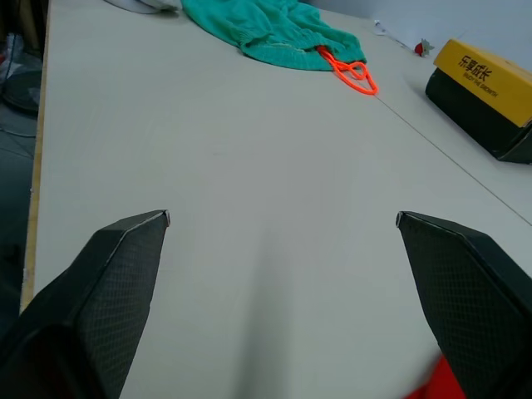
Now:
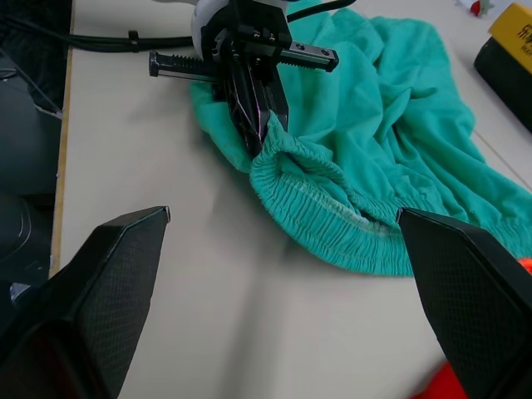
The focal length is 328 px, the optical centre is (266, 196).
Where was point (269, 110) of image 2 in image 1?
moved
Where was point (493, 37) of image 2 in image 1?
[438, 68]
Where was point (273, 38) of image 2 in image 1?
moved
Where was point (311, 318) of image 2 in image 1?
[302, 320]
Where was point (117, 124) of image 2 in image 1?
[88, 143]
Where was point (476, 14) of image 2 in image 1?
[420, 54]
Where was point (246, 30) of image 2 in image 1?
moved
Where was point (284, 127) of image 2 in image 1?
moved
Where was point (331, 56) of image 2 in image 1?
moved
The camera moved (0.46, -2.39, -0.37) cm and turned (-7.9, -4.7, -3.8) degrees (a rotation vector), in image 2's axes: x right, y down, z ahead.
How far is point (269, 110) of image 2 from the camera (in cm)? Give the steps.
In image 1: it moved, so can't triangulate
Depth by eye ≈ 18.7 cm
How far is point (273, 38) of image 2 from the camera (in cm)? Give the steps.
In image 1: it moved, so can't triangulate
Depth by eye ≈ 17.8 cm
